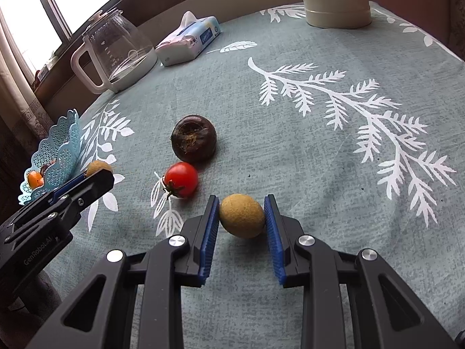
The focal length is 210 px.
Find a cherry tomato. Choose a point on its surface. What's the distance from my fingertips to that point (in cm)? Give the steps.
Where the fingertips would meet: at (243, 205), depth ≈ 12.9 cm
Cherry tomato: at (180, 179), depth ≈ 15.1 cm
Ahead = object depth − fingertip depth = 15.1 − 12.9 = 2.2 cm
Right of the fingertips ≈ -4.7 cm
Down from the fingertips ≈ -1.3 cm
Total distance = √(ahead² + right² + down²) = √(2.2² + (-4.7)² + (-1.3)²) = 5.3 cm
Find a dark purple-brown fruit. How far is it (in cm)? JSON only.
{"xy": [193, 138], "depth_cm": 17.4}
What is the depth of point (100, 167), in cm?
14.6
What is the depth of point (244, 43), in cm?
32.2
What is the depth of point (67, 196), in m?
0.105
